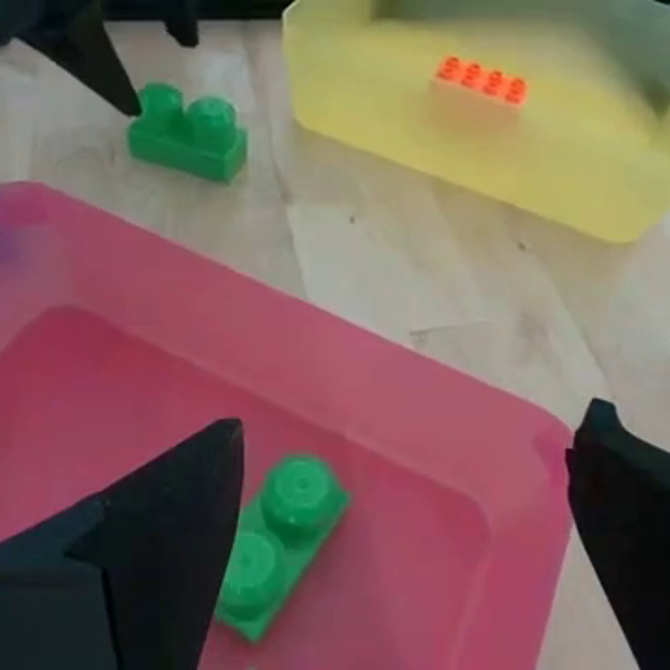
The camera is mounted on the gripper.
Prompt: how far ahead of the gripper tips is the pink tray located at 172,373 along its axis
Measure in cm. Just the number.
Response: 15.9

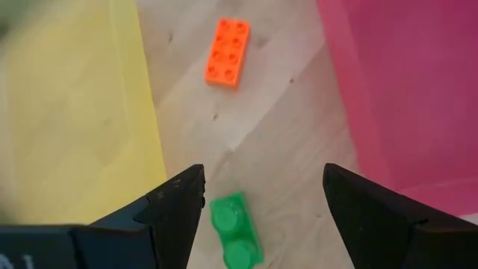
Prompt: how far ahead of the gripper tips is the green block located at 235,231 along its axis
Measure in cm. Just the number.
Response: 6.3

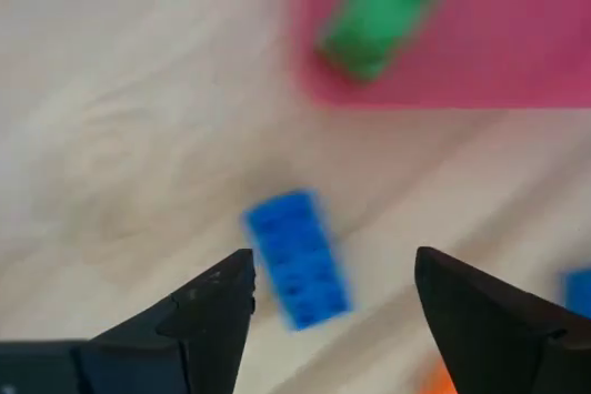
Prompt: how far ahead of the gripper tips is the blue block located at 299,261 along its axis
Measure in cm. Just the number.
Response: 5.7

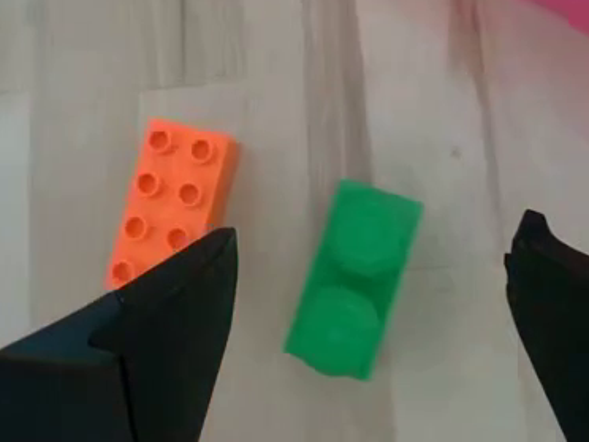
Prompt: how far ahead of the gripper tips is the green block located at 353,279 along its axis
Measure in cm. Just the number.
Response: 4.3

